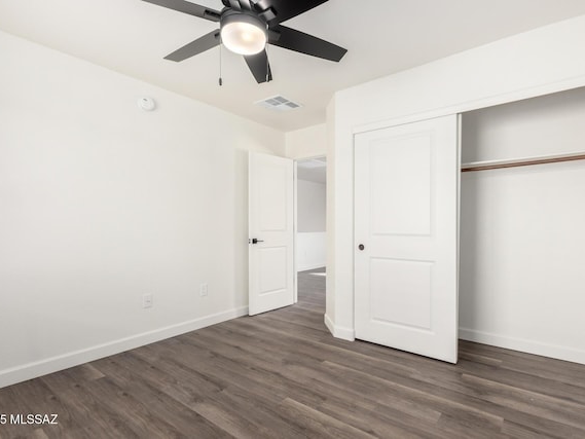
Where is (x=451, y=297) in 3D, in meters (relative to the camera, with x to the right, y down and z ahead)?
(1.38, 0.68, 2.67)

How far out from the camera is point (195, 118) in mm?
3661

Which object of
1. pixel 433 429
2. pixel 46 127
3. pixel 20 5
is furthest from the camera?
pixel 46 127

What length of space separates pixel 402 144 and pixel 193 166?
230 centimetres

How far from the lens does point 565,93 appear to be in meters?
2.64

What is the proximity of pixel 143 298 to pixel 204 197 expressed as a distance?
128 cm

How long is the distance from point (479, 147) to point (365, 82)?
133 cm

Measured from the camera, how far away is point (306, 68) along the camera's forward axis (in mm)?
2861

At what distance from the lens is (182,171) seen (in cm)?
353

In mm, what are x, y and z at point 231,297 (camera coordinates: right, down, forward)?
(-779, 1007, 4031)

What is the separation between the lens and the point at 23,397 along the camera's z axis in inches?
87.0

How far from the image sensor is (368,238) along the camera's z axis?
3150 millimetres

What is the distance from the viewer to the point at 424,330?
2800 millimetres

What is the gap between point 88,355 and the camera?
2.76m

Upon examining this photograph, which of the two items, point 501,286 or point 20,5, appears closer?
point 20,5

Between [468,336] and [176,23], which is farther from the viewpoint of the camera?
[468,336]

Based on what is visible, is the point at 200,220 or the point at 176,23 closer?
the point at 176,23

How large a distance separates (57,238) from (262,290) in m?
2.38

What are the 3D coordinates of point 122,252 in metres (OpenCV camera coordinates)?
(-1.63, 0.32, 3.03)

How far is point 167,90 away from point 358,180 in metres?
2.28

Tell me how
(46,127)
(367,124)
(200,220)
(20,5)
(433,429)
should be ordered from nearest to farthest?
(433,429), (20,5), (46,127), (367,124), (200,220)

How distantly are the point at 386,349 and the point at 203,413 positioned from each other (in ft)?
5.81

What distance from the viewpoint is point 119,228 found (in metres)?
3.01
